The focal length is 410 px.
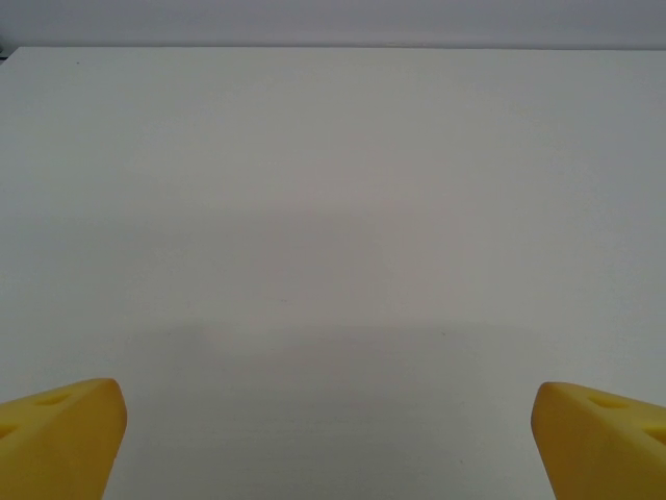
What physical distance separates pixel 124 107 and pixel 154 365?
214 mm

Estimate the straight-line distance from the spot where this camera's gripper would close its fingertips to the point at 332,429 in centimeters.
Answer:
7.4

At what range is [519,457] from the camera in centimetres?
15.3

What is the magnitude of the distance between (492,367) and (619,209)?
0.470ft

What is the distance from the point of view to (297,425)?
0.522ft

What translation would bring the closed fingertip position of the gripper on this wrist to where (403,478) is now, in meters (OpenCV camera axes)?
(0.025, 0.049, 0.055)

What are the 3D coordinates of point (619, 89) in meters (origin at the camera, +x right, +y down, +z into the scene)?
(0.241, -0.133, 0.335)

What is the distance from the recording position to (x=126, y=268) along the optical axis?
205 mm

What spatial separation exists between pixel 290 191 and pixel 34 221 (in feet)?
0.470

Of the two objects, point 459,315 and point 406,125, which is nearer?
point 459,315

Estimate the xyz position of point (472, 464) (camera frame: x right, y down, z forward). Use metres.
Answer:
(0.054, 0.080, 0.152)

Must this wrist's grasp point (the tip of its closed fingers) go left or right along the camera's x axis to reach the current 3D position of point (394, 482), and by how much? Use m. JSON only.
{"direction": "right", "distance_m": 0.022}

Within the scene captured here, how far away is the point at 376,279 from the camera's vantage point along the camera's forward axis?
0.672ft

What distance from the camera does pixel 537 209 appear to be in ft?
0.789

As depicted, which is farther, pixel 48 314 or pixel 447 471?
pixel 48 314

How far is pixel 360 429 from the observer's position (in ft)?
0.520

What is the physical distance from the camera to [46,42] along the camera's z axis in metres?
0.363

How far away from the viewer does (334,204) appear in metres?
0.239

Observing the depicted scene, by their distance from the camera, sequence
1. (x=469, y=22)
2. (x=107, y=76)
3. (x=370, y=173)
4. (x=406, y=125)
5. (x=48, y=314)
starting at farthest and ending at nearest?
(x=469, y=22), (x=107, y=76), (x=406, y=125), (x=370, y=173), (x=48, y=314)

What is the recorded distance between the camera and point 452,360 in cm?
17.8

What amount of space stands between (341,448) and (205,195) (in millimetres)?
159

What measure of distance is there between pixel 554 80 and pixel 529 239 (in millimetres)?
196

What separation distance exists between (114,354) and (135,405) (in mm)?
27

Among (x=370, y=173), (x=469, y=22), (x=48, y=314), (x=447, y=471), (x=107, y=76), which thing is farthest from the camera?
(x=469, y=22)

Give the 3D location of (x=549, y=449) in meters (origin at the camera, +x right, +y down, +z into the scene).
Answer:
(0.048, 0.044, 0.088)

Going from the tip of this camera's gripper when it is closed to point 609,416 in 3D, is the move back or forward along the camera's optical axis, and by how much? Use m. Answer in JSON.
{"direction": "back", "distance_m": 0.020}
